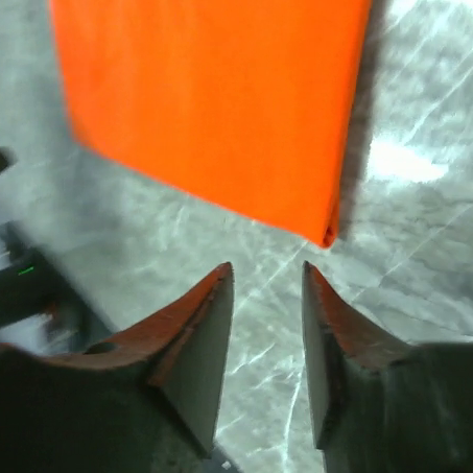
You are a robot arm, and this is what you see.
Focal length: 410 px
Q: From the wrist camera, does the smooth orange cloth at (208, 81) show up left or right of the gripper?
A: Should be left.
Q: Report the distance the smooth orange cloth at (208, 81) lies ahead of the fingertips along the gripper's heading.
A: The smooth orange cloth at (208, 81): 106 mm.
